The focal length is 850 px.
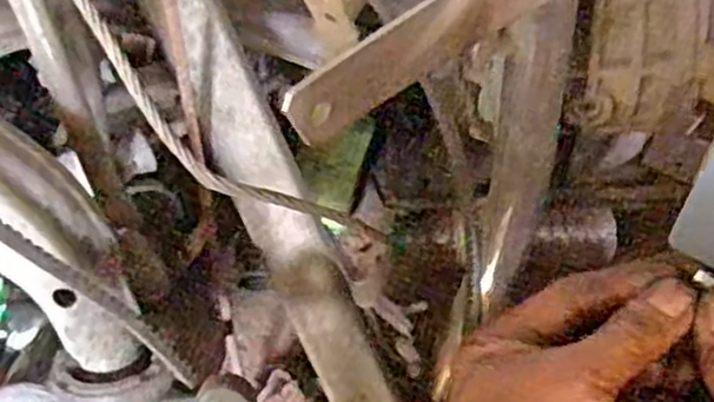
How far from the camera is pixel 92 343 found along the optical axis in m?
0.53

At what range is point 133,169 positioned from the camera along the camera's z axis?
2.236 ft

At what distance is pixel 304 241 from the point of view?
0.65 meters

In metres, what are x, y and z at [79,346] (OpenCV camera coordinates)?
(-0.160, 0.085, 0.522)

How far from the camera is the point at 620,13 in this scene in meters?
0.67

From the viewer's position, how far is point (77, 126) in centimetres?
51.3

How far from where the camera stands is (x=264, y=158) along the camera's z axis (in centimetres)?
65.1

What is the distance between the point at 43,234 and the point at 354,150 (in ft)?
1.31

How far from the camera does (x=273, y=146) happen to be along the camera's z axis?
2.145ft

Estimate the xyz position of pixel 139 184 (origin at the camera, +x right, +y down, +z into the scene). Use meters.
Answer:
(-0.168, -0.013, 0.692)

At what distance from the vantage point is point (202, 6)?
62.2 centimetres

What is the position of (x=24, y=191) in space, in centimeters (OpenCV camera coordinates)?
(-17.4, -0.5, 47.4)

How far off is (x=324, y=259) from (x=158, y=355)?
0.16 metres

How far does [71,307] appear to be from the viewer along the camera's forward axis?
509 mm

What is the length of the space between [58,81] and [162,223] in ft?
0.72
